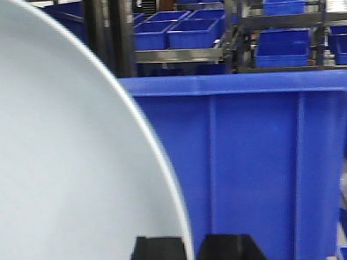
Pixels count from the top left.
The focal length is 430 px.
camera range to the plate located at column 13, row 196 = 15.2 cm.
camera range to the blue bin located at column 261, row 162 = 33.5 cm.
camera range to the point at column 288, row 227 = 35.1 cm.
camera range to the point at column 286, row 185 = 33.6 cm.
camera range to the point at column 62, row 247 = 14.9 cm.
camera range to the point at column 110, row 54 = 113.2 cm.
